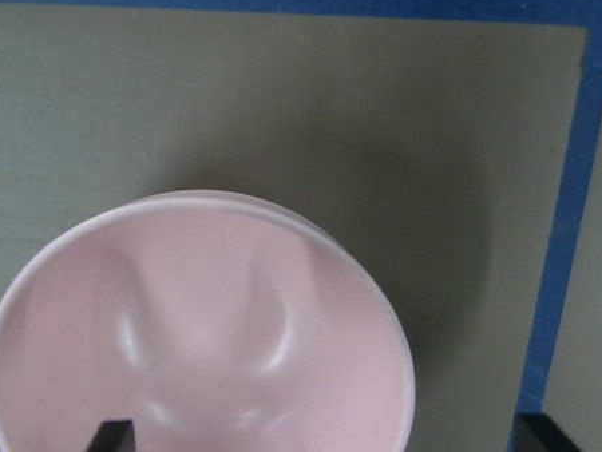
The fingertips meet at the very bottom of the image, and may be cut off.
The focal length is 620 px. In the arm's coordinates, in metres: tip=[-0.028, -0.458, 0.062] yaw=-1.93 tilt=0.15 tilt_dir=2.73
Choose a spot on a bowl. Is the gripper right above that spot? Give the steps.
Bowl: at (201, 316)
Going straight down, the gripper lands at: (311, 340)
Offset right in the image ~ -0.039 m
Offset up in the image ~ 0.005 m
Image right, in the arm's axes = (cos(yaw), sin(yaw)) = (cos(-1.93), sin(-1.93)) = (-0.352, -0.936)
Image up, in the arm's axes = (-sin(yaw), cos(yaw)) = (0.936, -0.352)
Move = offset right * image right + offset up * image up = -0.039 * (-0.352, -0.936) + 0.005 * (0.936, -0.352) = (0.018, 0.035) m
New position = tip + move = (-0.028, -0.458) + (0.018, 0.035) = (-0.010, -0.423) m
Length of the move = sqrt(0.018**2 + 0.035**2) = 0.039 m
Lined up (within 0.02 m)? 0.039 >= 0.02, so no
